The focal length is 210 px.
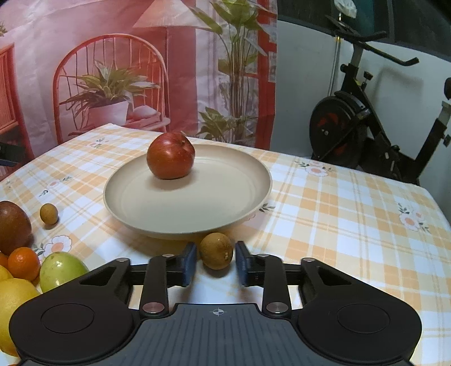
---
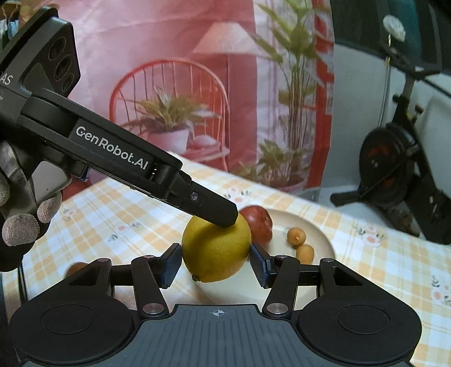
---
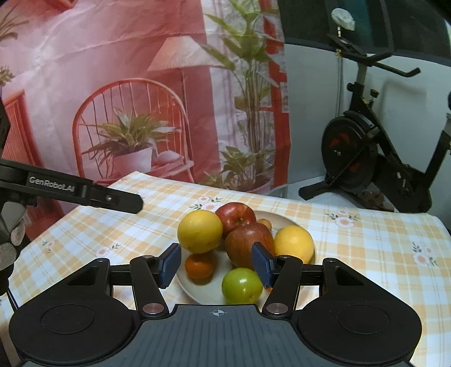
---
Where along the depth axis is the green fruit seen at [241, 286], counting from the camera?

21.2 centimeters

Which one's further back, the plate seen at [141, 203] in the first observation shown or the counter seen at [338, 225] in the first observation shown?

The plate

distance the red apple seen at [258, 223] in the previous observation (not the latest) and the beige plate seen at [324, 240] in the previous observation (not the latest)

10.5 centimeters

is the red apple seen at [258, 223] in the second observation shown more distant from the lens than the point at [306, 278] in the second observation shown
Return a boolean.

True

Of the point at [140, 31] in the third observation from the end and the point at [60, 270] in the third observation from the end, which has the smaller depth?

The point at [60, 270] in the third observation from the end

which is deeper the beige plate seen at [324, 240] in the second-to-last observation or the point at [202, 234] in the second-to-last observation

The beige plate seen at [324, 240] in the second-to-last observation

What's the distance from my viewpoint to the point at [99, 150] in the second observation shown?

7.5 centimeters

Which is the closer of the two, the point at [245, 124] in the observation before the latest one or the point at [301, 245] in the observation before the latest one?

The point at [301, 245] in the observation before the latest one

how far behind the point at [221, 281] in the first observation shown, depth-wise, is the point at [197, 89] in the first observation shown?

56.8 centimeters

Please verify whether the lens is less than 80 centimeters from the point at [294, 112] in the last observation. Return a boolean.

False

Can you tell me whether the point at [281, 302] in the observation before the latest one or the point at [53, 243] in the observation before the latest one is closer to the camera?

The point at [281, 302] in the observation before the latest one

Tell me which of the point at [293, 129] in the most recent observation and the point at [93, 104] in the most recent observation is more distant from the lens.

The point at [293, 129] in the most recent observation

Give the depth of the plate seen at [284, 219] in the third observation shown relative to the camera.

32.9 centimeters

